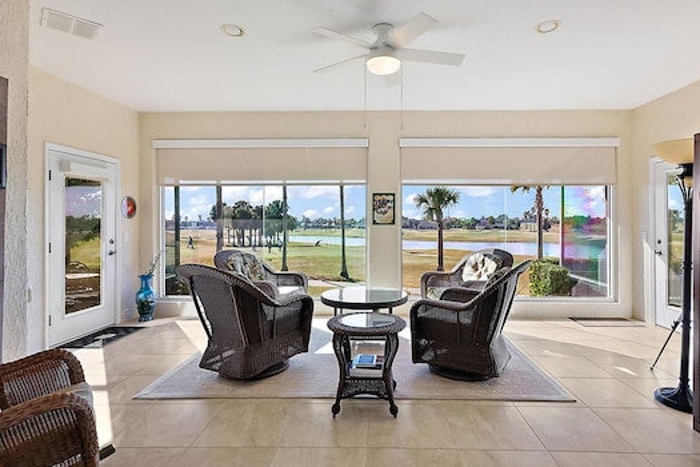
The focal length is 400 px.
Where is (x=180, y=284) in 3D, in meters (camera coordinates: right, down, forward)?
(-2.31, 0.70, 5.74)

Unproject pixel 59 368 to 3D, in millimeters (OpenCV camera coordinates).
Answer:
(-1424, 664, 2111)

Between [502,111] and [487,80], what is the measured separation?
3.90 ft

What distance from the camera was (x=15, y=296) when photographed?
262cm

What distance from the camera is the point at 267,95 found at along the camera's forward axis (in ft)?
15.4

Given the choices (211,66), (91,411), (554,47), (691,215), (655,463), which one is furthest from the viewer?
(211,66)

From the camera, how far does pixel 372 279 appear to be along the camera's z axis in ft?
17.5

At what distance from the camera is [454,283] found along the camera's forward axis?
180 inches

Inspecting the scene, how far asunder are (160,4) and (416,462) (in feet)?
10.6

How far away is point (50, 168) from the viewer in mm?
4227

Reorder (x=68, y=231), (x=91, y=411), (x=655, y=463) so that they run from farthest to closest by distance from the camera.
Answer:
1. (x=68, y=231)
2. (x=655, y=463)
3. (x=91, y=411)

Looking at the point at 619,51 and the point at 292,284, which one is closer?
the point at 619,51

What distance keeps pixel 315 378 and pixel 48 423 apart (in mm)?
1926

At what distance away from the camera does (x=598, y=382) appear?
10.2 ft

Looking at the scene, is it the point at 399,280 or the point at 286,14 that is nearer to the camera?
the point at 286,14

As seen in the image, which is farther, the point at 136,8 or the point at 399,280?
the point at 399,280

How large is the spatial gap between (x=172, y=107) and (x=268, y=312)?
339 cm

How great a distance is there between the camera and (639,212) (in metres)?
4.88

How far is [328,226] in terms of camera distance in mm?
5542

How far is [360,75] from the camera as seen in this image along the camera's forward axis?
3.99m

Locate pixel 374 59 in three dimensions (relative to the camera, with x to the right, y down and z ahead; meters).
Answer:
(0.18, -1.27, 2.91)

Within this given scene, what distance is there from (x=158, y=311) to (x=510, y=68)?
5.18 metres

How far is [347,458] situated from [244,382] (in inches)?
51.5
